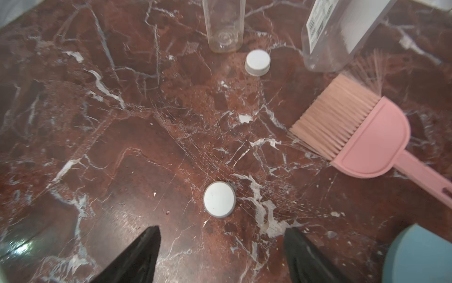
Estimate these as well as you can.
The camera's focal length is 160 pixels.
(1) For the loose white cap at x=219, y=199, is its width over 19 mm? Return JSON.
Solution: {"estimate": true}
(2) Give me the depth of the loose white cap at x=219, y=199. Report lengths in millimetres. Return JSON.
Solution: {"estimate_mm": 193}
